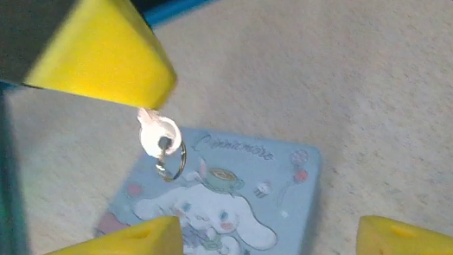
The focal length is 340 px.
end effector to the pale blue cartoon-printed tin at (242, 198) axial = 153 millimetres
lateral gap from the gripper to the pale blue cartoon-printed tin = left 20 millimetres
